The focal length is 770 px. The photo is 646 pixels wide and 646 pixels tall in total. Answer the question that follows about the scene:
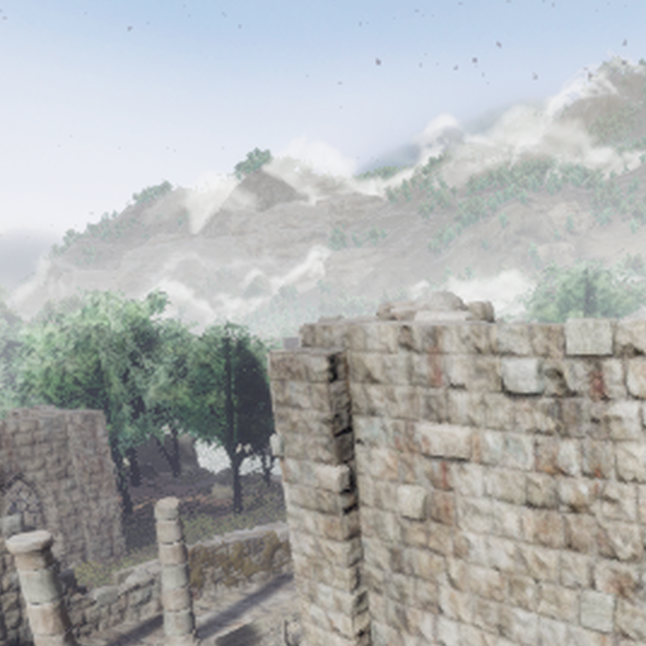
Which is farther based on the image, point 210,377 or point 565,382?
point 210,377

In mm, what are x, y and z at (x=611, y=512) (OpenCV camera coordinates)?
(2898, 1898, 7251)

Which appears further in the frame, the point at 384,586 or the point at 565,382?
the point at 384,586

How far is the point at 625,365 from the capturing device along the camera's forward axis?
7114mm

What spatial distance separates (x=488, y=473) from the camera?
28.0ft

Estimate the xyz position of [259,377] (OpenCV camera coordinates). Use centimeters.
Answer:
(-273, 272, 3712)

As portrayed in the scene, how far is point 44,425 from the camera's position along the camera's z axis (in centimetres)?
3042

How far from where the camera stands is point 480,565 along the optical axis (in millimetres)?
8669

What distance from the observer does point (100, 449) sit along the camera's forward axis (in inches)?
1228

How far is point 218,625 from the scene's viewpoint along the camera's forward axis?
1815 cm

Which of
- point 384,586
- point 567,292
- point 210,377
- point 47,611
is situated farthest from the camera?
point 567,292

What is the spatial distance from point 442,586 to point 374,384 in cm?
271

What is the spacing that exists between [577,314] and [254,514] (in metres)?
45.0

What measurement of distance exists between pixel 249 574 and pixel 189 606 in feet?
13.4

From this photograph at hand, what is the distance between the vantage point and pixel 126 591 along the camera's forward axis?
19.1 metres

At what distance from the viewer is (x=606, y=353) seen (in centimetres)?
721

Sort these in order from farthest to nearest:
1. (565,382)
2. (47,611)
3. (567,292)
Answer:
(567,292), (47,611), (565,382)

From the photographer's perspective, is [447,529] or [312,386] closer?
[447,529]

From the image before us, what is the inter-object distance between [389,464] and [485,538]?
1752 mm

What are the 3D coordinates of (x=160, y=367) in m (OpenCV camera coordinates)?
(-6.97, 2.30, 37.06)

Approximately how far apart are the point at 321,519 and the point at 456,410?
2.80 metres

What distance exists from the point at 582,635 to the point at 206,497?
3881cm

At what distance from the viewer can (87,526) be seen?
30636 millimetres
